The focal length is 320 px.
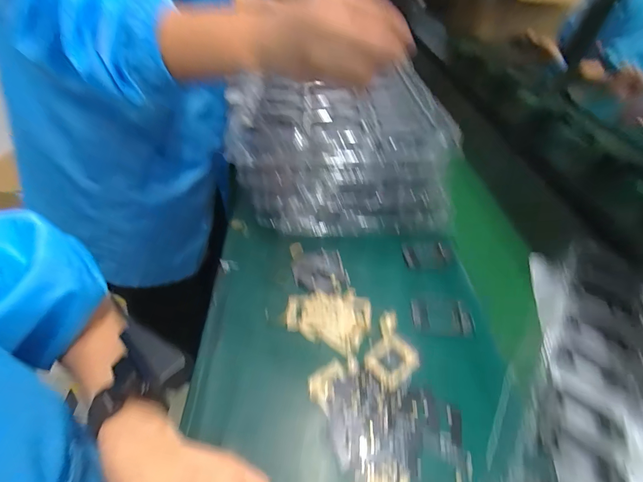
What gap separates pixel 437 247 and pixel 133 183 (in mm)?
501

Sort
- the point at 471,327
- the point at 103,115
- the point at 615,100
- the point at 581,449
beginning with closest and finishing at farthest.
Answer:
the point at 581,449, the point at 471,327, the point at 103,115, the point at 615,100

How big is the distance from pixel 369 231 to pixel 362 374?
0.22m

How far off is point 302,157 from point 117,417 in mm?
332

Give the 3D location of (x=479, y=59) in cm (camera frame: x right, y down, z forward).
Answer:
(54.4, -62.7, 108.9)

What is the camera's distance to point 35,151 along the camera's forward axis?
1.587 ft

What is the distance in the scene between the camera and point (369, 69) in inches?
9.09

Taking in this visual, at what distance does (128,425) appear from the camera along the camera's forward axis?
253mm

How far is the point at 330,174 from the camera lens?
1.422ft

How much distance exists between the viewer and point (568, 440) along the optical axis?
11.87 inches

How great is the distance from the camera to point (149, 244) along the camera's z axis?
0.60 m

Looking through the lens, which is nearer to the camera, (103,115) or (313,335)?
(313,335)

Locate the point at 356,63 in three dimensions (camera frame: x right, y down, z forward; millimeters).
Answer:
(26, -130, 231)

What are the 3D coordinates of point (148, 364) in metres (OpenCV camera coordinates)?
(-0.143, 0.102, 0.260)

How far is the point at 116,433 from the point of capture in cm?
24.7

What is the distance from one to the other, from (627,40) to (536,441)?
65.40 inches

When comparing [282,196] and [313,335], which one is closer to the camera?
[313,335]

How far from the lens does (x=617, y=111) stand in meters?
0.98

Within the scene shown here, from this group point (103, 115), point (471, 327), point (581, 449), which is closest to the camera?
point (581, 449)

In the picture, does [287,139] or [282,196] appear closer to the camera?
[287,139]

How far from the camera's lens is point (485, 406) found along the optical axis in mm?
330

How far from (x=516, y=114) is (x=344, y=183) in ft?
3.63

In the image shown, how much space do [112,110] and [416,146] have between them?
0.42 metres
